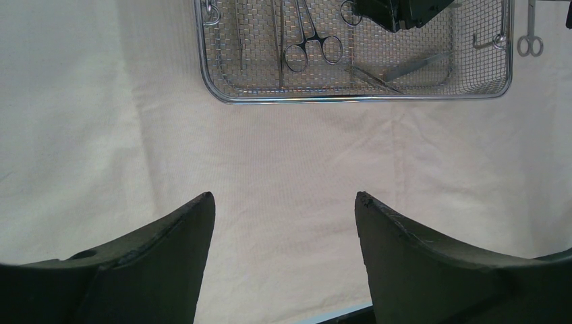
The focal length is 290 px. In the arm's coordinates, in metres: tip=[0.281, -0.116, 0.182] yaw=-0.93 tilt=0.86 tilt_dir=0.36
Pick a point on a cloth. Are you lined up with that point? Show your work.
Cloth: pixel (122, 141)
Spot straight below the gripper: (237, 170)
Offset right in the picture: about -0.109 m
Offset up in the picture: about 0.031 m
Picture right, in the arm's axes = (cos(yaw), sin(yaw)) = (cos(-0.93), sin(-0.93)) = (0.598, -0.802)
Picture up, in the arm's axes = (-sin(yaw), cos(yaw)) = (0.802, 0.598)
Move = offset right * picture right + offset up * picture up = -0.109 * (0.598, -0.802) + 0.031 * (0.802, 0.598) = (-0.040, 0.106) m
New position = tip + move = (0.281, -0.116) + (-0.040, 0.106) = (0.241, -0.010) m
Length of the move = sqrt((-0.040)^2 + 0.106^2) = 0.113 m
Lined up (within 0.02 m)? 0.113 >= 0.02, so no
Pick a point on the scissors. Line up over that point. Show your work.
Scissors: pixel (314, 37)
Spot straight below the gripper: (237, 170)
Offset right in the picture: about 0.087 m
Offset up in the picture: about 0.146 m
Picture right, in the arm's axes = (cos(yaw), sin(yaw)) = (cos(-0.93), sin(-0.93)) = (0.598, -0.802)
Picture up, in the arm's axes = (-sin(yaw), cos(yaw)) = (0.802, 0.598)
Move = offset right * picture right + offset up * picture up = 0.087 * (0.598, -0.802) + 0.146 * (0.802, 0.598) = (0.169, 0.018) m
New position = tip + move = (0.281, -0.116) + (0.169, 0.018) = (0.450, -0.098) m
Length of the move = sqrt(0.169^2 + 0.018^2) = 0.170 m
Lined up already (within 0.02 m)? 0.170 >= 0.02, so no
